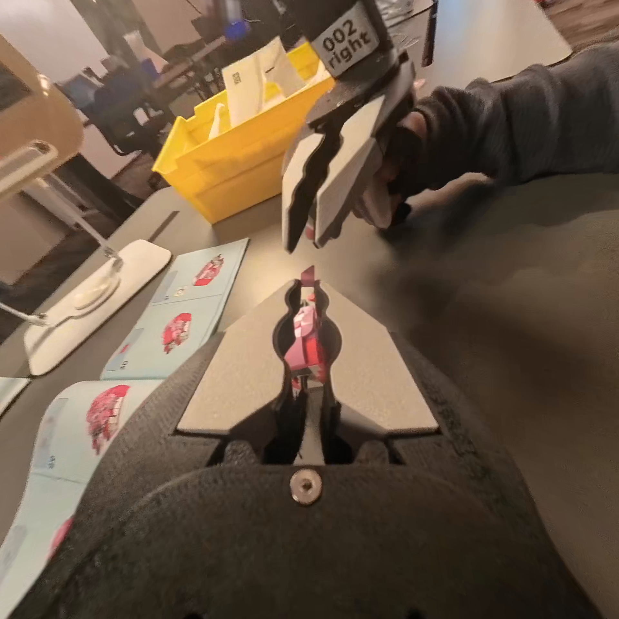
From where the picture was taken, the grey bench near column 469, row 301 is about one hundred eighty-seven millimetres away.
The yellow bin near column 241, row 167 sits three hundred forty-five millimetres from the camera.
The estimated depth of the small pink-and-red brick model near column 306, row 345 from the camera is one hundred forty-seven millimetres.
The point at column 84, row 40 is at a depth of three thousand seven hundred sixty-two millimetres.
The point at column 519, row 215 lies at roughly two hundred sixteen millimetres from the camera.
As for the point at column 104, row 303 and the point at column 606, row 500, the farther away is the point at column 104, row 303.
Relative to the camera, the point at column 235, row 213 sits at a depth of four hundred millimetres.
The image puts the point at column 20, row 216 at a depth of two thousand eight hundred eighty-two millimetres.
